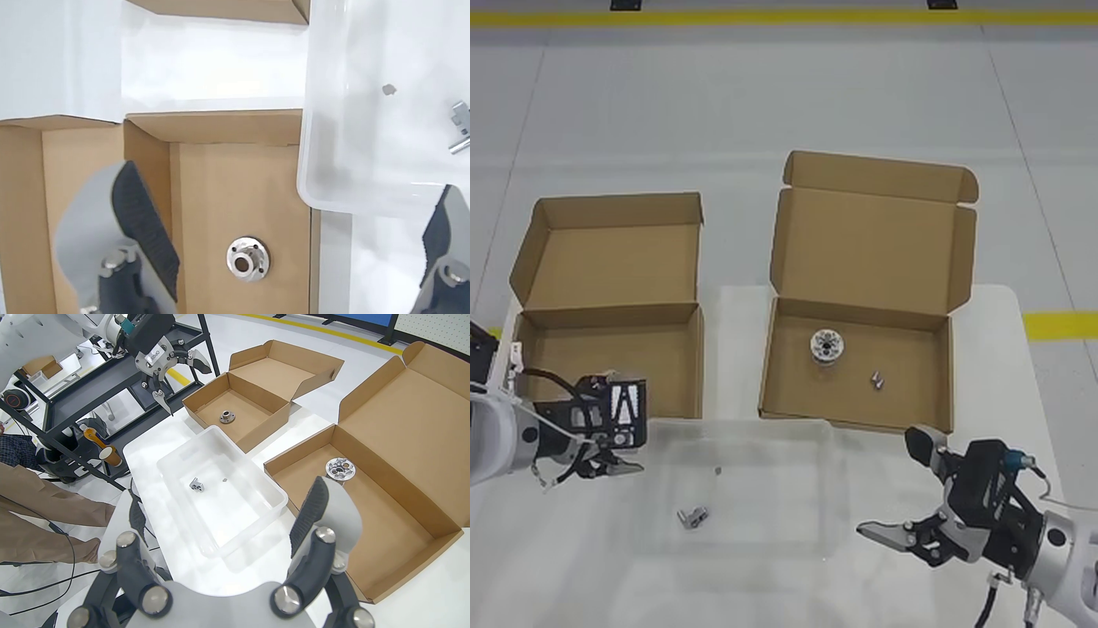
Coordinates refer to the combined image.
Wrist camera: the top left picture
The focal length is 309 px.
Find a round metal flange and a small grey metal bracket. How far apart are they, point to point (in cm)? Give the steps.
Round metal flange: at (248, 258), depth ~ 35.7 cm
Small grey metal bracket: at (468, 129), depth ~ 28.7 cm
Difference across the image ~ 25.6 cm
Depth difference = 35.7 - 28.7 = 7.0 cm
Straight-line distance = sqrt(difference across the image**2 + depth difference**2) = sqrt(25.6**2 + 7.0**2) = 26.5 cm
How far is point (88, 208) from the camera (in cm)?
9.0
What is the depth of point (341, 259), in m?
0.336
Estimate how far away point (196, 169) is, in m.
0.388
